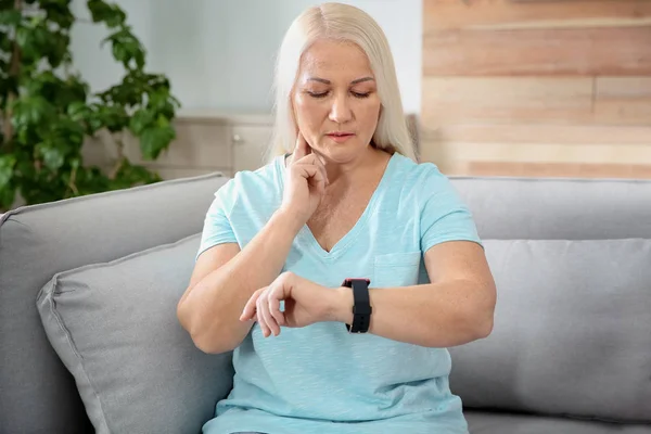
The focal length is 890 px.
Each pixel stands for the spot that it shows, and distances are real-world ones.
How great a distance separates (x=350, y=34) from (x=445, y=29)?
6.10ft

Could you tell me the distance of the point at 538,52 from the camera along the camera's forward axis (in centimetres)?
318

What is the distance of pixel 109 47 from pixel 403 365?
3221mm

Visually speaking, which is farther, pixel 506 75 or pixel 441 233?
pixel 506 75

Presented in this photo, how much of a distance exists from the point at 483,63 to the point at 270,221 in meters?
1.99

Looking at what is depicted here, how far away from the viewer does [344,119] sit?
1450 mm

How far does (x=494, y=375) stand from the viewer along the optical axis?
5.83 feet

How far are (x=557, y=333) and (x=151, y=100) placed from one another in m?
2.27

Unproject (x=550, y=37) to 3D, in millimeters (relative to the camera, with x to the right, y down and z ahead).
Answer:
(803, -641, 3160)

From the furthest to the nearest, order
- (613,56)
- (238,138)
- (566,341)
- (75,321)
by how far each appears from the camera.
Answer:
(238,138)
(613,56)
(566,341)
(75,321)

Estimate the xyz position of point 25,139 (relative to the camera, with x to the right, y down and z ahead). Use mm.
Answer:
(-1185, -306, 3498)

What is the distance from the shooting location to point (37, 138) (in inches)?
139

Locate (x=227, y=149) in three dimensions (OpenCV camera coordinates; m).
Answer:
(-0.41, -0.28, 3.71)

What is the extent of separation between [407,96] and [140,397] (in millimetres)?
2633

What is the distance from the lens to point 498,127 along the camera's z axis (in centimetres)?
325

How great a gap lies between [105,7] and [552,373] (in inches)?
102

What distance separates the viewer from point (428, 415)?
4.68ft

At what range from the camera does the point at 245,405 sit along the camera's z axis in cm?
149

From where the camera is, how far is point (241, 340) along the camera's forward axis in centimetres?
143

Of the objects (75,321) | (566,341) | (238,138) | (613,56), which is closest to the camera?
(75,321)

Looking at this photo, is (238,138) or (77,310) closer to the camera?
(77,310)

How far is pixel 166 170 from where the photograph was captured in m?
3.83

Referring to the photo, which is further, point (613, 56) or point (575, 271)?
point (613, 56)
